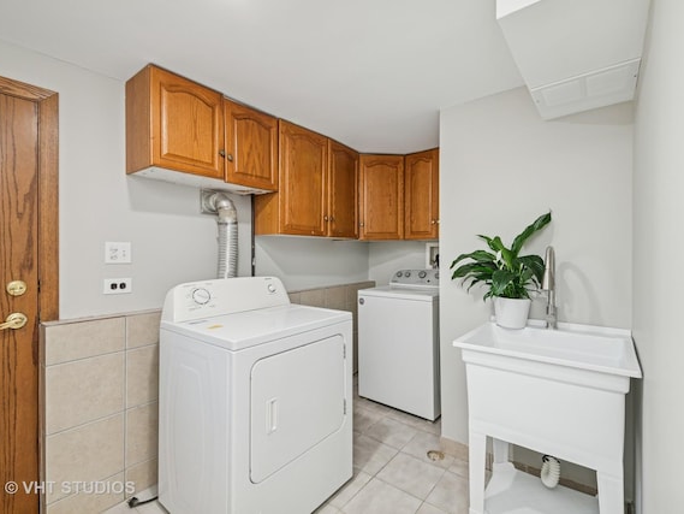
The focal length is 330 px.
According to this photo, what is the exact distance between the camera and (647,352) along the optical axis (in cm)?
107

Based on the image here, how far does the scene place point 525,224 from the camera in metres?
1.82

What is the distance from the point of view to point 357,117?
2318 millimetres

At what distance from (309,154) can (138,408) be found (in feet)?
6.46

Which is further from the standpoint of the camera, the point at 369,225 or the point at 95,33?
the point at 369,225

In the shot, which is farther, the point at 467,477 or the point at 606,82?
the point at 467,477

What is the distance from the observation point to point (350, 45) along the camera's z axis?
4.95 ft

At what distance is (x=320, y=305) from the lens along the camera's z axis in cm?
304

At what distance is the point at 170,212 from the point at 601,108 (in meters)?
2.42

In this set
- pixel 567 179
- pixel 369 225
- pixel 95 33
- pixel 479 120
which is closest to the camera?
pixel 95 33

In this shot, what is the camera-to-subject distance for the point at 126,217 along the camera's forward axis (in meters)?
1.85

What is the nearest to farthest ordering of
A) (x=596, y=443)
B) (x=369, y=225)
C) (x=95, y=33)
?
(x=596, y=443) → (x=95, y=33) → (x=369, y=225)

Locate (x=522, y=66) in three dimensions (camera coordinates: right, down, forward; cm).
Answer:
(71, -75, 128)

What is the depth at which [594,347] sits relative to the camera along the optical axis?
1555 millimetres

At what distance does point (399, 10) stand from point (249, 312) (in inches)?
66.9

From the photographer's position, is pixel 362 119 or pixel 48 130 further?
pixel 362 119

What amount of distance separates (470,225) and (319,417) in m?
1.41

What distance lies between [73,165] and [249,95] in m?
0.99

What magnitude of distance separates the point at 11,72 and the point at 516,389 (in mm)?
2630

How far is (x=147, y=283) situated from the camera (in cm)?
192

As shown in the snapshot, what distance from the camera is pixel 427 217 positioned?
2.99 m

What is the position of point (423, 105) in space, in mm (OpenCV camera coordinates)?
(530, -979, 2110)

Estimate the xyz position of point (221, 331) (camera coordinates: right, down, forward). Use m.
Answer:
(-0.54, 0.34, 1.50)
